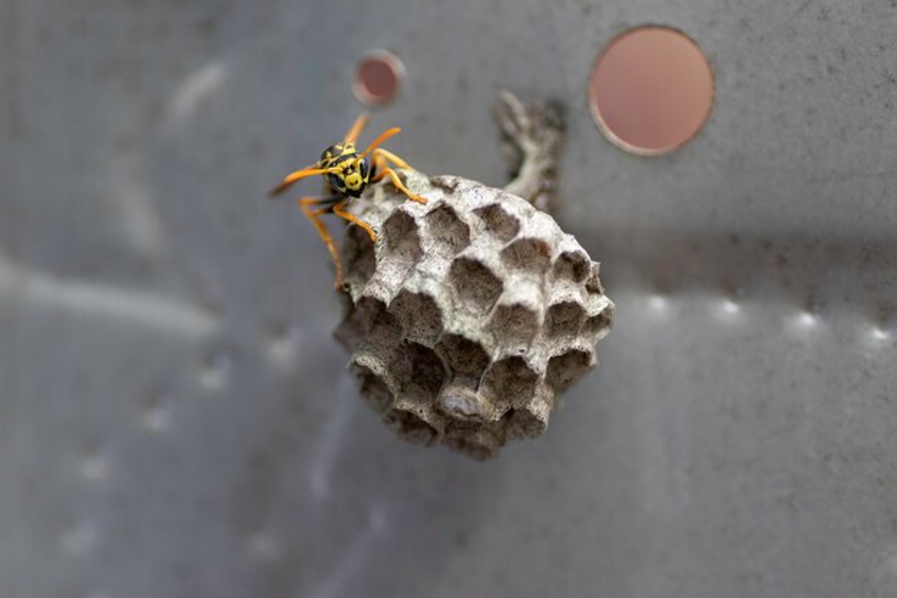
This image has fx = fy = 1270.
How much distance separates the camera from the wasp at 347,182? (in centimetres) 11.4 centimetres.
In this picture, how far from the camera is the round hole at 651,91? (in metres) 0.136 metres.
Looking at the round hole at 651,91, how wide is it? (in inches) 0.5 inches.
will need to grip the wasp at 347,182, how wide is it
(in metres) 0.010 metres.
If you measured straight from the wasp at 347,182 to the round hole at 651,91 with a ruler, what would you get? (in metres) 0.040 metres.
